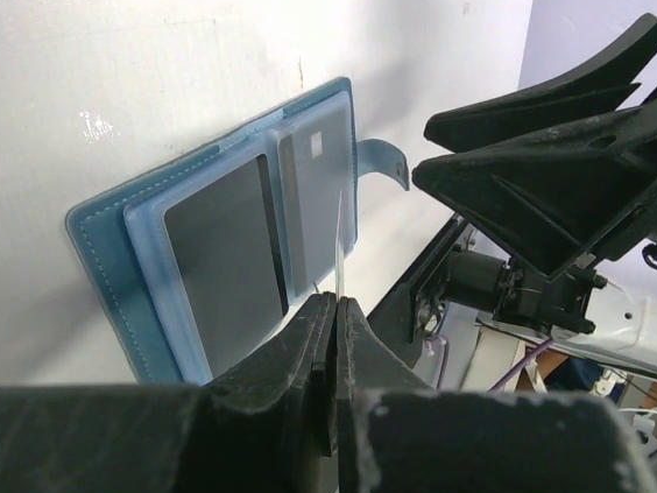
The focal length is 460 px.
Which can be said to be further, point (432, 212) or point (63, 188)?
point (432, 212)

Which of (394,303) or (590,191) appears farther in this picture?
(394,303)

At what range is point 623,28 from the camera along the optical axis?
21.87 inches

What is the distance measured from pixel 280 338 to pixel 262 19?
0.431 ft

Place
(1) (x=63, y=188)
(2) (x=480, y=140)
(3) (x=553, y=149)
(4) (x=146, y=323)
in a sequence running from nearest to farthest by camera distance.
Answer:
(1) (x=63, y=188), (4) (x=146, y=323), (3) (x=553, y=149), (2) (x=480, y=140)

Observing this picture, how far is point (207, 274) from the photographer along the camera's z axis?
0.571ft

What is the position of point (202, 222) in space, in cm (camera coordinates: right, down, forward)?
(-4.5, -0.9, 16.4)

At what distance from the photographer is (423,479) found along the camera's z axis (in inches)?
1.18

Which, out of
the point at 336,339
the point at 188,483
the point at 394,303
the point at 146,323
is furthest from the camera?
the point at 394,303

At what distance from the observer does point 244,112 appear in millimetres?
181

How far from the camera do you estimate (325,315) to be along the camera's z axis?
0.120 m

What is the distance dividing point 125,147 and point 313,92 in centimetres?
10.2

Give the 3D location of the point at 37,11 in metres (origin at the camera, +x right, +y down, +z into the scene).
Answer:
(-0.070, -0.057, 0.113)

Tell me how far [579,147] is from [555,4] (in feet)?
1.729

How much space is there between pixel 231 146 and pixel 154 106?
1.41 inches

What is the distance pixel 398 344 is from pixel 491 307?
11.3 cm

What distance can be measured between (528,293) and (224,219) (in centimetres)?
35.6

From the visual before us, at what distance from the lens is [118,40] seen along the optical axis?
0.430 feet

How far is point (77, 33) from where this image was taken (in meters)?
0.121

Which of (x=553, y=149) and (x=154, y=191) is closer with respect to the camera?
(x=154, y=191)

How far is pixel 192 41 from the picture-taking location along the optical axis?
0.500 feet

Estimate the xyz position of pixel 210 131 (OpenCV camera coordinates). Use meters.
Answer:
(-0.043, -0.042, 0.169)

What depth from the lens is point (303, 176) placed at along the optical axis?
0.214 m
